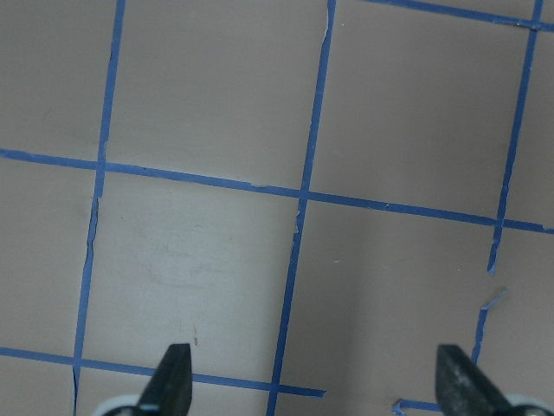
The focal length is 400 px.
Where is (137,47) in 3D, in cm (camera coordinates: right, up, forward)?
(-16.6, 18.5, 46.2)

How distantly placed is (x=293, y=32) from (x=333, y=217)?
0.222 m

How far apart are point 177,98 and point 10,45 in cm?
19.9

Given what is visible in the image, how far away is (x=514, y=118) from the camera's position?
1.578 ft

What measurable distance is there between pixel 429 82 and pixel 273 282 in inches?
11.89

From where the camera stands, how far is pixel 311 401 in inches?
19.53

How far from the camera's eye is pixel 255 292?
1.592 feet

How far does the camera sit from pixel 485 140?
48.2 centimetres

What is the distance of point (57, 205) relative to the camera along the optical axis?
47.1 centimetres

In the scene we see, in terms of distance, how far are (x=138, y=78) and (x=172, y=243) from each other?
19.6cm

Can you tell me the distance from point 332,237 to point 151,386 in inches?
15.00

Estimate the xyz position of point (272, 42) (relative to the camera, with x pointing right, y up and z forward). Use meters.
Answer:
(-0.010, 0.192, 0.466)

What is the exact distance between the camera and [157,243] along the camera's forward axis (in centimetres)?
47.7

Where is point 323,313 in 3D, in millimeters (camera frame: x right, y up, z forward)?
(52, -129, 489)

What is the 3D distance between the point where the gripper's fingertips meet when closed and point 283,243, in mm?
322

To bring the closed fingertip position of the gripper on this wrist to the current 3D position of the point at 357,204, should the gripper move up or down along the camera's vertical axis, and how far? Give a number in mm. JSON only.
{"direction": "up", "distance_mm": 62}

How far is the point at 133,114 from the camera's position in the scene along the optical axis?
467 millimetres

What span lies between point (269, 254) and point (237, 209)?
0.066m

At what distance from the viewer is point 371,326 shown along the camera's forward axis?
1.615ft

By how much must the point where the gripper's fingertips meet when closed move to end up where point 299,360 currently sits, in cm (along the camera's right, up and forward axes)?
(1.2, -12.9, 33.2)

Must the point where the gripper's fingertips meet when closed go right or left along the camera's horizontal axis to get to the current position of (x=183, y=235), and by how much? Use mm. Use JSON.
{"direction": "left", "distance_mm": 127}

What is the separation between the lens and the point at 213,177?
1.554 feet
